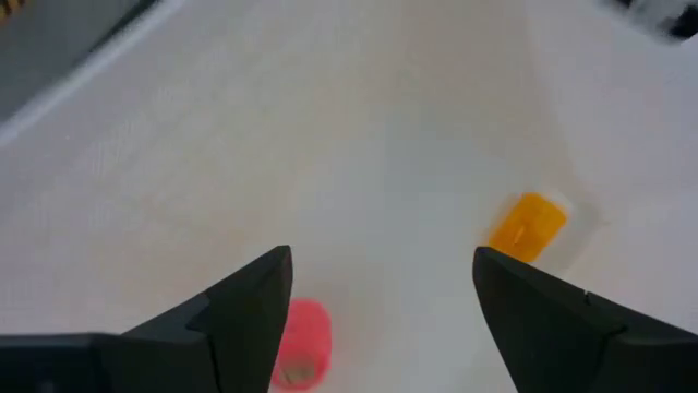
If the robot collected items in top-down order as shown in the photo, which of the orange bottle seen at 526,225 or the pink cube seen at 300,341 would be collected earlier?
the orange bottle
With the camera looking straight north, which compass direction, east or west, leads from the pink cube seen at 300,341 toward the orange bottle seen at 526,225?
east
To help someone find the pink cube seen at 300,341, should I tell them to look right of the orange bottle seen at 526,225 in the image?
no
